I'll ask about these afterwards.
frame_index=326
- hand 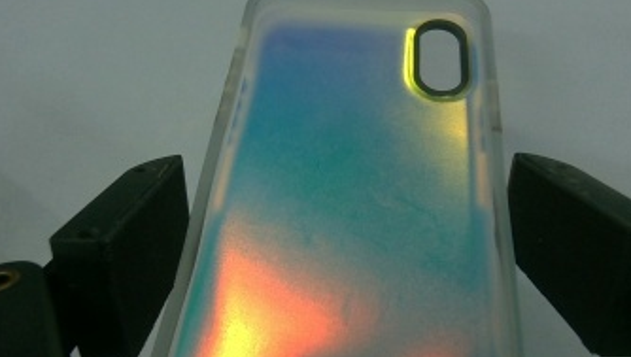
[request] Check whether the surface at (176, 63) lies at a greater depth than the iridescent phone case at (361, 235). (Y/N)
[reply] Y
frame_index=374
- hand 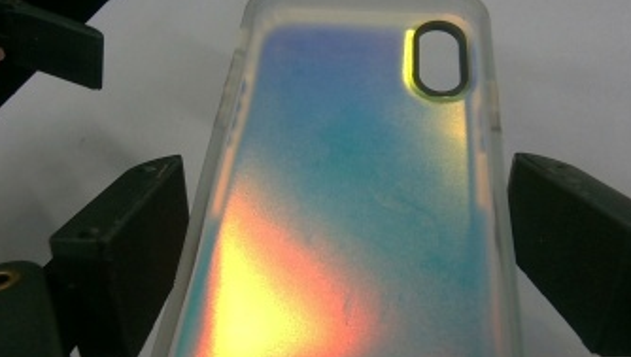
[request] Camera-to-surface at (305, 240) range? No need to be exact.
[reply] 8 cm
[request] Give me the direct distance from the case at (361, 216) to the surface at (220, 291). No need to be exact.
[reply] 3 cm
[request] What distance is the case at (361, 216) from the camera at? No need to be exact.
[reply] 9 cm
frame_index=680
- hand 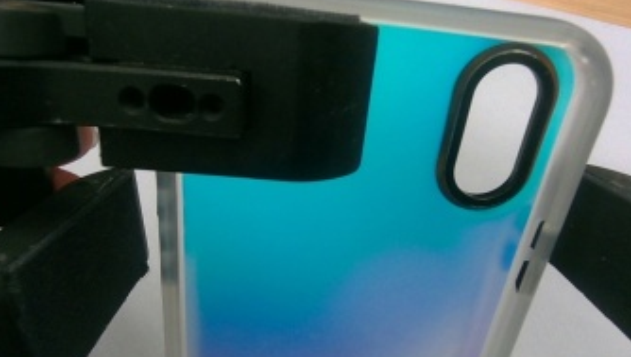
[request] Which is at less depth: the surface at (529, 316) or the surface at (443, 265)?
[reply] the surface at (443, 265)
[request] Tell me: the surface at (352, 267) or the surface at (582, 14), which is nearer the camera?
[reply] the surface at (352, 267)
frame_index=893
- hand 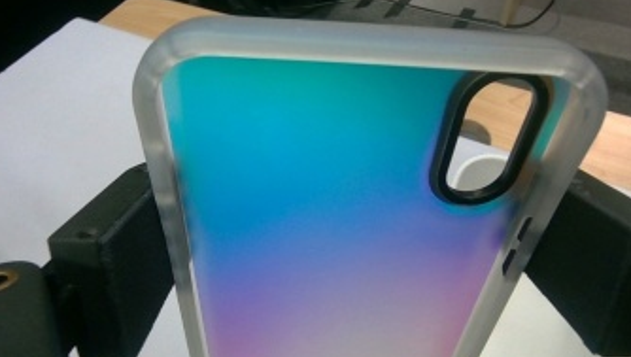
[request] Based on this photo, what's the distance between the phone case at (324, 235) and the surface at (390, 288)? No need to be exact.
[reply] 2 cm
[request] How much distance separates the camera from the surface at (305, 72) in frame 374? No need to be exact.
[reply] 11 cm
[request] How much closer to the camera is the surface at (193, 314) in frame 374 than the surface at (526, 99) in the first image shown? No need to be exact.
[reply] 8 cm
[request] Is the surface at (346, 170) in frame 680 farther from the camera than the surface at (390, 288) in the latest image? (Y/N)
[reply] N
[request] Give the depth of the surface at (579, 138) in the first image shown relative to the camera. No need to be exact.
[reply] 15 cm
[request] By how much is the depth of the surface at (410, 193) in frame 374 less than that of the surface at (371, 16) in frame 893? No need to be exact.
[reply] 151 cm
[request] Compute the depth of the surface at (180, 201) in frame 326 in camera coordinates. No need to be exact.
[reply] 9 cm
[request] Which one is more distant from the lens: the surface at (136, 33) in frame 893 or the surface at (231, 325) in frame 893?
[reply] the surface at (136, 33) in frame 893
